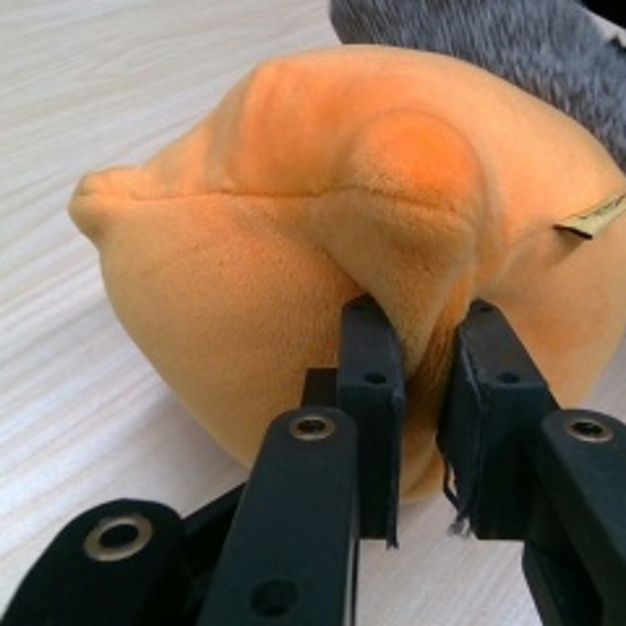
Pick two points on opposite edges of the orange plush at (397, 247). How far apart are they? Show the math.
True span: about 11.3 cm
Edges: (175, 390), (583, 128)
Apparent span = sqrt((583 - 175)^2 + (390 - 128)^2) = 485 px
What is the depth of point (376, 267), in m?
0.093
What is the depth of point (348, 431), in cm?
7.2
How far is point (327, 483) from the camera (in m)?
0.063
